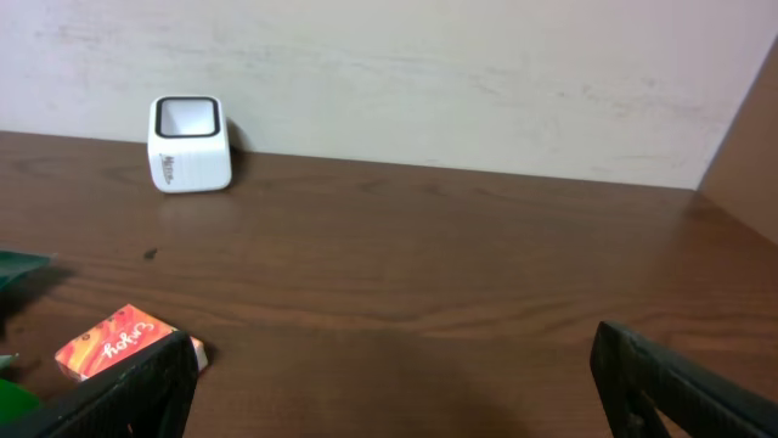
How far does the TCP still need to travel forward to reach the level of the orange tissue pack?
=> approx. 0.134 meters
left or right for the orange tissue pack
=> left
